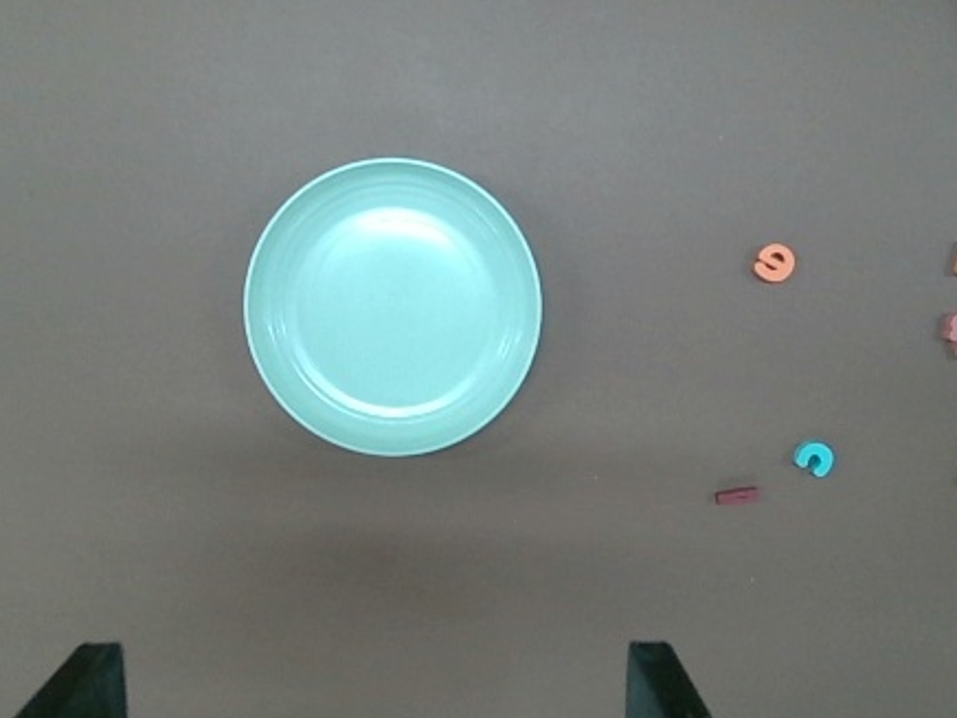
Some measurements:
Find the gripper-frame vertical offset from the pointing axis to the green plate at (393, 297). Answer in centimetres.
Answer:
Up by 5.4 cm.
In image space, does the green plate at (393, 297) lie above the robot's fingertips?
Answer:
Yes.
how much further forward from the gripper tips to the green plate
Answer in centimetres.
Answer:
42.2 cm.
